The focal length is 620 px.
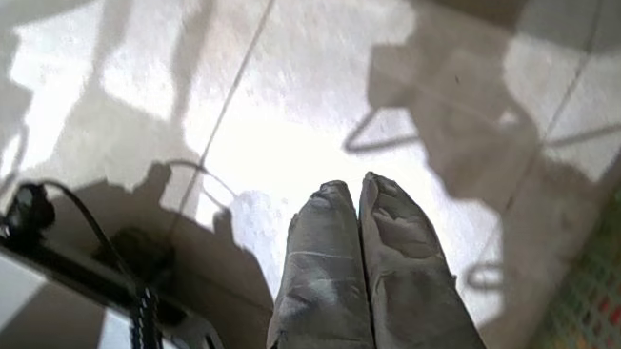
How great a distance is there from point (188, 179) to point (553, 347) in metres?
0.43

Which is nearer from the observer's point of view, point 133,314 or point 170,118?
point 133,314

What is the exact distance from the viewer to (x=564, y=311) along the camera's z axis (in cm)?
59.6

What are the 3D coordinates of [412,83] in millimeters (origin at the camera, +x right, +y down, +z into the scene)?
(111, -97, 668)

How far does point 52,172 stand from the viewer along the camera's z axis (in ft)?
2.37

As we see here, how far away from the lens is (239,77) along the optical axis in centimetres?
69.0

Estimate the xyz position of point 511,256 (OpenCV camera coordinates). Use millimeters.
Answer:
(223, 92, 668)

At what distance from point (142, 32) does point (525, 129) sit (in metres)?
0.44

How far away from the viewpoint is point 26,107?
72.0cm

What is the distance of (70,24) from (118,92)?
0.10 metres

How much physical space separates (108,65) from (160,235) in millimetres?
203

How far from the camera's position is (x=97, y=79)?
70.9 cm

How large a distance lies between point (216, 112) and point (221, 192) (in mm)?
91

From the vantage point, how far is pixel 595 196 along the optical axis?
653 millimetres

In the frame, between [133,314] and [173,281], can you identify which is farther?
[173,281]

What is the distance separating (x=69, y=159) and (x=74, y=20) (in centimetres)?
15.9

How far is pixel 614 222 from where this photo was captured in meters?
0.60

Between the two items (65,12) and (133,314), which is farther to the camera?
(65,12)

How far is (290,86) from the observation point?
0.68 m

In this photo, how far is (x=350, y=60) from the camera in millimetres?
675

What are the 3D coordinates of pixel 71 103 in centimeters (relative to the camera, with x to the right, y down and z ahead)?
(-27.7, -8.2, 71.4)
